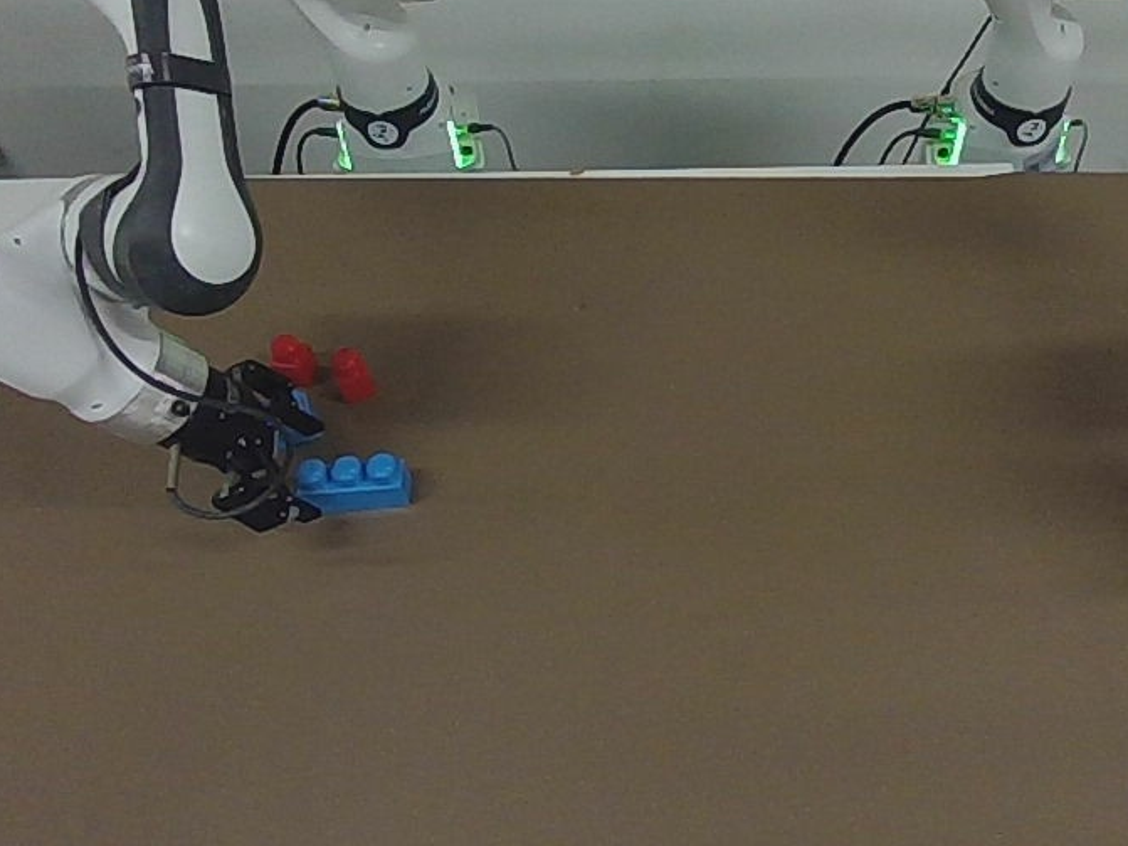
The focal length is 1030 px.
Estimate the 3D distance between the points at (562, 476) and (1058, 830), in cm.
52.9
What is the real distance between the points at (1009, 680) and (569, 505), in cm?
42.9
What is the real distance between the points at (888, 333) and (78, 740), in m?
0.831
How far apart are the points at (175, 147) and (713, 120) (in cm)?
138.3
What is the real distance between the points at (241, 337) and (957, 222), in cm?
80.6
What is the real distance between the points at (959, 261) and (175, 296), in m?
0.799
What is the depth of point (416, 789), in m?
0.831
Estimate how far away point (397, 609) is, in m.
0.921
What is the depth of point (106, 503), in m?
0.976
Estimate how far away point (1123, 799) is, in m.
0.837
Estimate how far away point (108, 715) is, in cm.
86.0
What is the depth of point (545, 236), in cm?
118.6
